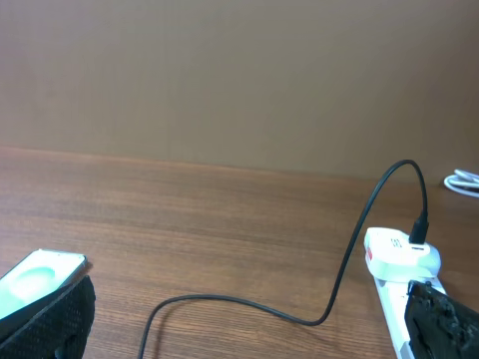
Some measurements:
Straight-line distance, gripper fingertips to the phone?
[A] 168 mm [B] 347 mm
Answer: B
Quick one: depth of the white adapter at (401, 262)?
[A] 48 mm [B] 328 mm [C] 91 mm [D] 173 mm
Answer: B
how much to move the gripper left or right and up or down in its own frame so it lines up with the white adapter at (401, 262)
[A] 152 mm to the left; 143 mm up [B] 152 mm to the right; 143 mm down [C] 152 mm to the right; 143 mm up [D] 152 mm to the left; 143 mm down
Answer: B
